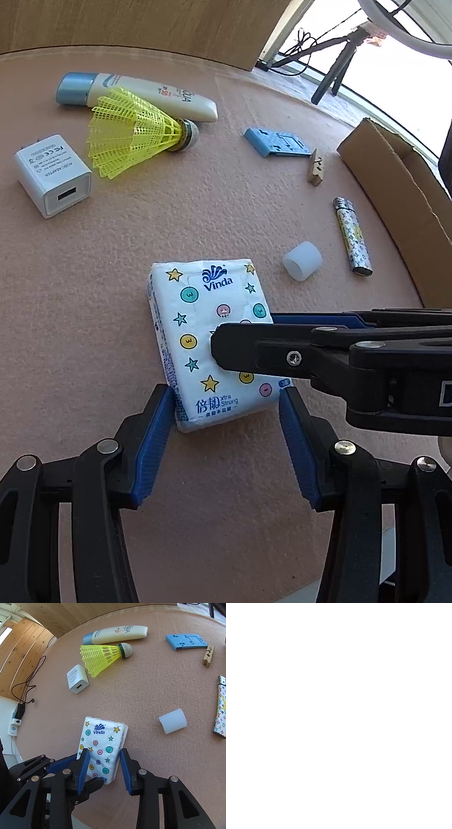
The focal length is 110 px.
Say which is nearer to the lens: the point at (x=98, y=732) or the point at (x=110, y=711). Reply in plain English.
The point at (x=98, y=732) is closest.
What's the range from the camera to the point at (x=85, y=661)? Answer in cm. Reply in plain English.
That's 13.7 centimetres.
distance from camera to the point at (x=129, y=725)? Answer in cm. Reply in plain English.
About 13.5 centimetres from the camera.
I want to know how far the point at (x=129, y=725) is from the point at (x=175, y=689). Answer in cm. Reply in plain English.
My estimate is 7.7 centimetres.
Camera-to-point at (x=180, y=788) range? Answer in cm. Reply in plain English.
5.3 centimetres from the camera.
